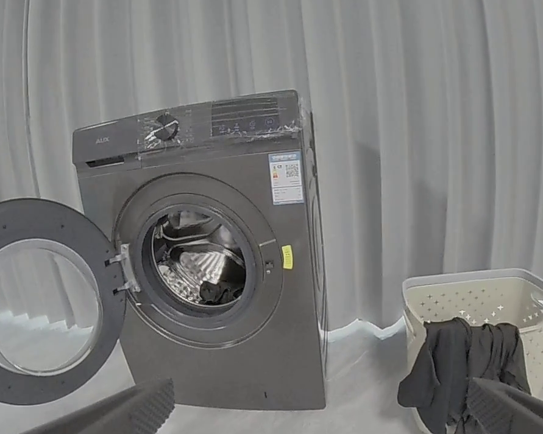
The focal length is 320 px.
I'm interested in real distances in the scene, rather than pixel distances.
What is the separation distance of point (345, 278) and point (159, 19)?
1230 millimetres

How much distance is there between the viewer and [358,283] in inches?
46.81

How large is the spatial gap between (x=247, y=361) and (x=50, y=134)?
1.251m

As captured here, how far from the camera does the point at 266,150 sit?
26.20 inches

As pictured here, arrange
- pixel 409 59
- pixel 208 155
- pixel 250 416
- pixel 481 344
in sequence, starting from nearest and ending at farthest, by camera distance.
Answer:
pixel 481 344 < pixel 208 155 < pixel 250 416 < pixel 409 59

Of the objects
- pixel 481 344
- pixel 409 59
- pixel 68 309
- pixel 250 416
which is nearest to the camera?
pixel 481 344

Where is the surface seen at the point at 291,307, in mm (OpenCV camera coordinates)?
(45, 217, 738)

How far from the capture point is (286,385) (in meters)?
0.795

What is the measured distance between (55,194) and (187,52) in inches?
33.04

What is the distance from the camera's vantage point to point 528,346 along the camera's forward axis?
1.723 feet

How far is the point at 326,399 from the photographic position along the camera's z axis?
0.800 meters

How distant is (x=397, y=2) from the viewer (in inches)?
35.89

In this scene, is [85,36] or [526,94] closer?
[526,94]

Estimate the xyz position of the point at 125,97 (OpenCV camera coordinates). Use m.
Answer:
(-0.597, -0.482, 1.196)

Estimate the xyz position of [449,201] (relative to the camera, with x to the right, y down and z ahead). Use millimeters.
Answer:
(607, -55, 977)

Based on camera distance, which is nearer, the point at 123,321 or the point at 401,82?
the point at 123,321

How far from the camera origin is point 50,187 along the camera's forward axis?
127.8cm

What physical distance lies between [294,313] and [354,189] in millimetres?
564

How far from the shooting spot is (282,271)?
0.723 meters

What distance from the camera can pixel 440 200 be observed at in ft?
3.280

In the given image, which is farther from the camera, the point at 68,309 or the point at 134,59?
the point at 68,309

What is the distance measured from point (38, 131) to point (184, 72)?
2.395 ft

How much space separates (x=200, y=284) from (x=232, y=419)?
435mm
